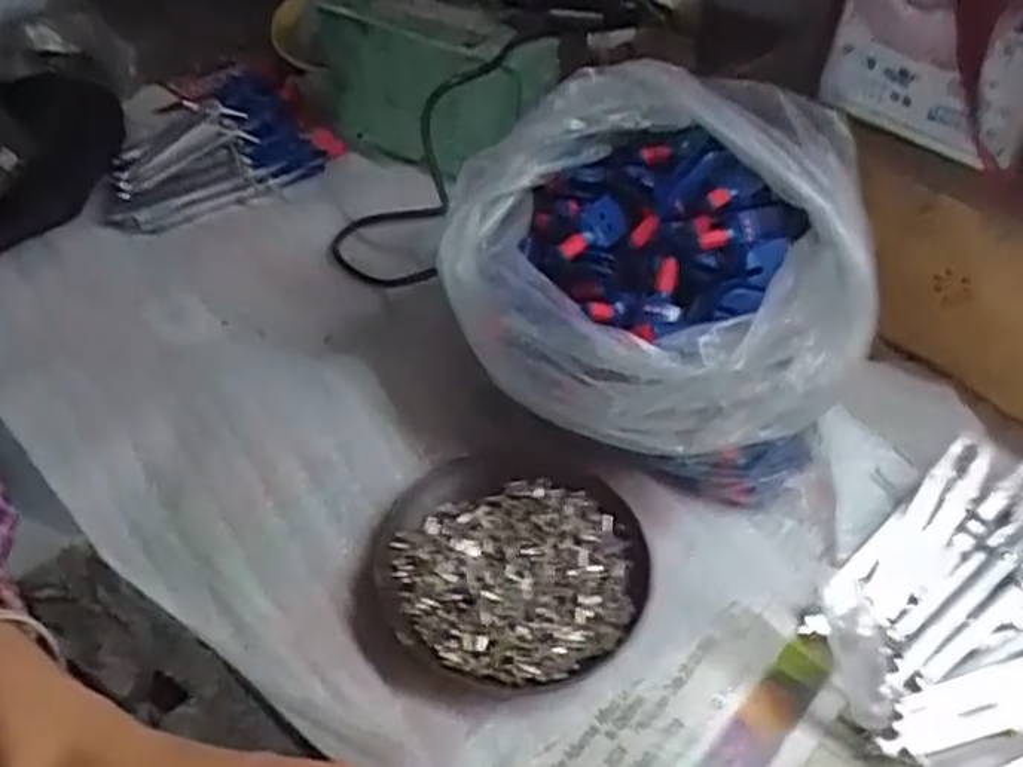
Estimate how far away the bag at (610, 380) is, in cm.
45.2
